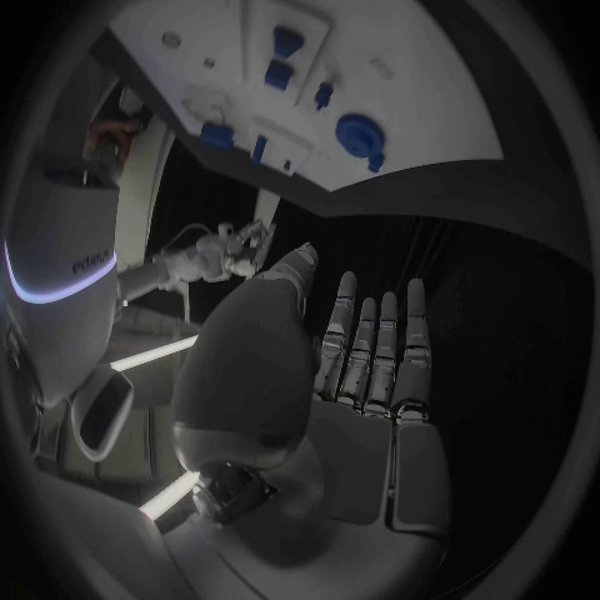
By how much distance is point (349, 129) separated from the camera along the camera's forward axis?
14.7 centimetres

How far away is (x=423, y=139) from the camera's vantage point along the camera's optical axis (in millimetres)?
118

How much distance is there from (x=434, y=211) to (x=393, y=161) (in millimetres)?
124

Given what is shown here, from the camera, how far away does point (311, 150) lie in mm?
235

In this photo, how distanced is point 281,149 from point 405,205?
0.24 meters

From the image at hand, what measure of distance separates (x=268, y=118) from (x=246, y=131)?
77 mm

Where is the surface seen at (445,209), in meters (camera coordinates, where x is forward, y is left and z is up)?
(0.203, -0.235, 0.120)

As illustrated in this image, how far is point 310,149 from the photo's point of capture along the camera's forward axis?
229 mm

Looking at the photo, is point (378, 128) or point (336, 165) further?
point (336, 165)

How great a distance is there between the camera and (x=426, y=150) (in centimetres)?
12.8

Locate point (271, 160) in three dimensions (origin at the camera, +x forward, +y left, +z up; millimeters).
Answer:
(306, 64, 236)

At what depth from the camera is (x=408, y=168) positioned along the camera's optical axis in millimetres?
174

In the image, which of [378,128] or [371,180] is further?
[371,180]

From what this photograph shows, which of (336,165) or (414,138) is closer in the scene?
(414,138)

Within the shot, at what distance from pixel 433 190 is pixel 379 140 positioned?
0.12m

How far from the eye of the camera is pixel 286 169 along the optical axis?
295 mm

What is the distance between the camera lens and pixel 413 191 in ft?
0.72
